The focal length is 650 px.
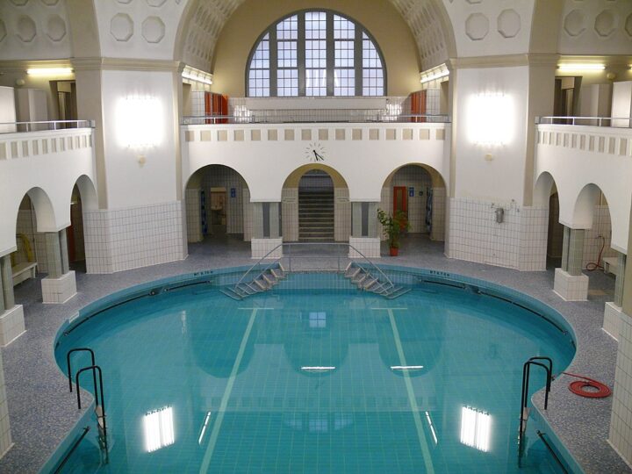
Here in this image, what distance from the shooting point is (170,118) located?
20.3 m

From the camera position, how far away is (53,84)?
20.7 meters

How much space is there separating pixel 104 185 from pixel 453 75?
1101 centimetres

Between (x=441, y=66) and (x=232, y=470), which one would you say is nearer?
(x=232, y=470)

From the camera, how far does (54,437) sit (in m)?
9.81

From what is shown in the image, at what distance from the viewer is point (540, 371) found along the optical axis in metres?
13.1

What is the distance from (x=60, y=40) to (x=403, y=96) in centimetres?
1276

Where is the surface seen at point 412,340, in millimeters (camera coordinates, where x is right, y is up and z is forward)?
(2226, -2367, 15023)

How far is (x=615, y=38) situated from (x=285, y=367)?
1392 centimetres

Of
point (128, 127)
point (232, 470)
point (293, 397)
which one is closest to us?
point (232, 470)

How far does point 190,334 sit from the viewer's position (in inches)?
610

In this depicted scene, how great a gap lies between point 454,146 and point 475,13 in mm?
3945

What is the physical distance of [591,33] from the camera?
19.0 m

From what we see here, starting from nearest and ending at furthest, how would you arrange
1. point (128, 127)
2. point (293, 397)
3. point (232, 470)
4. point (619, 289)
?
point (232, 470)
point (293, 397)
point (619, 289)
point (128, 127)

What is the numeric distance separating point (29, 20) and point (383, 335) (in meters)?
13.6

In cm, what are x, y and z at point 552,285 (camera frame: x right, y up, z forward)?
(637, -131, 1762)

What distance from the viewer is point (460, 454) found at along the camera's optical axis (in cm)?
1005

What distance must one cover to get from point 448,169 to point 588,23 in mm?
5778

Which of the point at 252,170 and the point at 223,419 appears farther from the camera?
the point at 252,170

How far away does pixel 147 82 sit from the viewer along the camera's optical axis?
19672 millimetres

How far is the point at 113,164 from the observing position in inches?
757

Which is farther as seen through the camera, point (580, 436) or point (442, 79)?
point (442, 79)

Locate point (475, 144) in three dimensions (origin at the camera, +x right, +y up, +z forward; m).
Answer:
(4.90, 2.85, 20.14)
